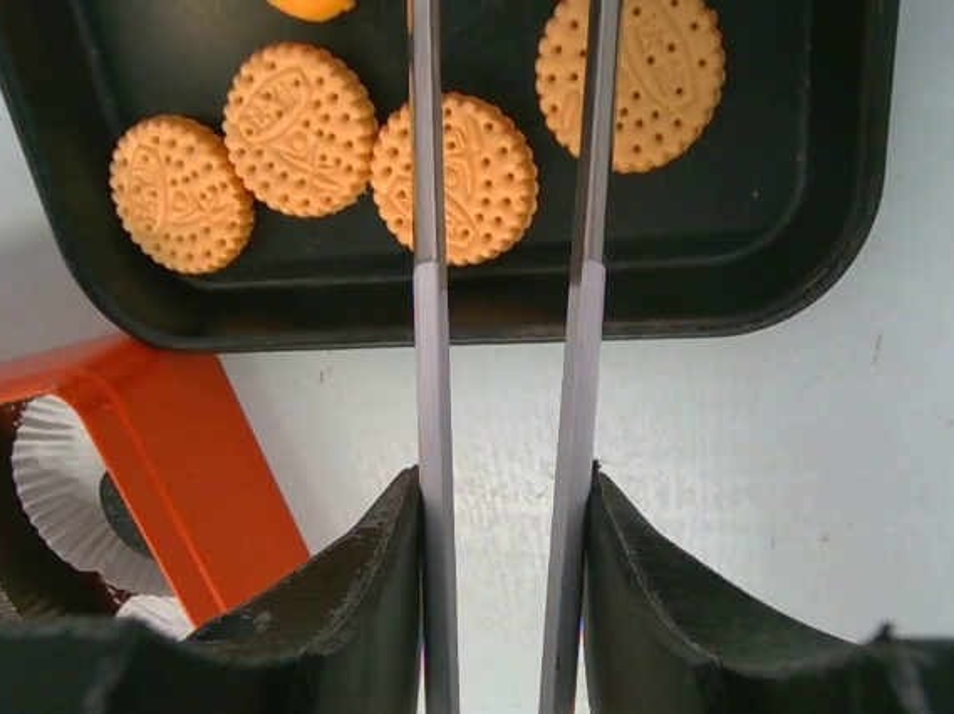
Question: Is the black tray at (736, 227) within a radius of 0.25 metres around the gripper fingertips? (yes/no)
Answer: yes

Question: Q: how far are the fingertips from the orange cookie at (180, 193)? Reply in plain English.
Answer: About 0.152 metres.

